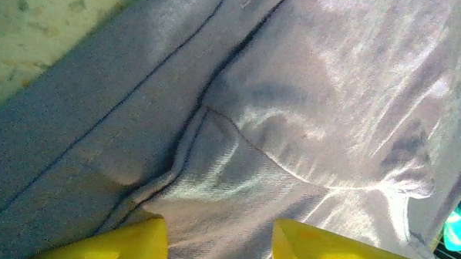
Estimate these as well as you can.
(1) how far left or right do the fingers have to go to be in line with the fabric located at column 281, row 82
1) right 2.1 centimetres
2) left 2.1 centimetres
Solution: 1
(2) Estimate how much forward motion is left before the fingertips come level with the fabric located at column 281, row 82.
1) 3.1 centimetres
2) 5.1 centimetres
Solution: 1
